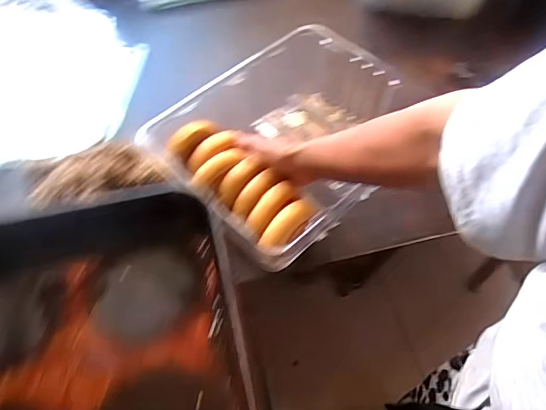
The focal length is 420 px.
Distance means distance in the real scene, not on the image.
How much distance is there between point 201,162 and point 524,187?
1.527 ft

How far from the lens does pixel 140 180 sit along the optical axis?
683mm

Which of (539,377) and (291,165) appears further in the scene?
(291,165)

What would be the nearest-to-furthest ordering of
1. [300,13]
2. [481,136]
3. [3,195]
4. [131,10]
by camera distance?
[481,136] < [3,195] < [131,10] < [300,13]

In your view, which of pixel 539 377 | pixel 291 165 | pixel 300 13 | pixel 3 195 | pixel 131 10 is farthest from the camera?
pixel 300 13

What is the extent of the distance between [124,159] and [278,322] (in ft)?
2.690

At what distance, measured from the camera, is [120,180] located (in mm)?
673

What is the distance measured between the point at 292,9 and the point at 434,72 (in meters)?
0.436

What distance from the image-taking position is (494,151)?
29.2 centimetres

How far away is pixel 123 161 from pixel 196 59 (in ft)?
1.644

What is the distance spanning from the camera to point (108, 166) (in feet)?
2.217

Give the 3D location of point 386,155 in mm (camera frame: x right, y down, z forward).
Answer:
(119, -52, 441)

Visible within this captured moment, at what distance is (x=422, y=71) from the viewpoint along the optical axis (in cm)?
84.8

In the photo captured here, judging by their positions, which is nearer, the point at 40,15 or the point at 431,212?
the point at 431,212

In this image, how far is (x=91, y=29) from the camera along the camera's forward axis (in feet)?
3.389

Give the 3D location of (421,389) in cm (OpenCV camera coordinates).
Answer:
(23.5, 29.1, 66.7)

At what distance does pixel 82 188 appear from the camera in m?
0.649

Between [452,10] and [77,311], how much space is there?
1054 mm

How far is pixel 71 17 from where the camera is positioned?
101.8 cm

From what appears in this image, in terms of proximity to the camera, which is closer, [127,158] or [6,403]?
[6,403]

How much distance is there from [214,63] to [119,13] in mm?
250

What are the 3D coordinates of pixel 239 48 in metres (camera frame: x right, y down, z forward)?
(-0.086, -0.405, 1.095)

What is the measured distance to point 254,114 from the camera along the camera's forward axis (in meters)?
0.884
